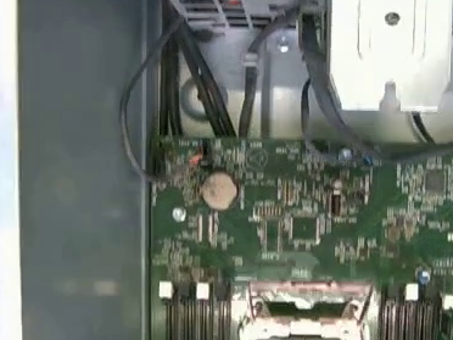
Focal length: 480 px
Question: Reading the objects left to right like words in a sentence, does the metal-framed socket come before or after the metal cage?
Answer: before

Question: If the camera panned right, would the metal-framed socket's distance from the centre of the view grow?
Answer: no

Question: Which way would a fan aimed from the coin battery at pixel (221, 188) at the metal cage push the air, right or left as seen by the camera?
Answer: right

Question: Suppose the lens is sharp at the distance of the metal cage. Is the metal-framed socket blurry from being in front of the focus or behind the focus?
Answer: behind the focus

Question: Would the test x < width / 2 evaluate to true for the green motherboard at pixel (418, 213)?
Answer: no

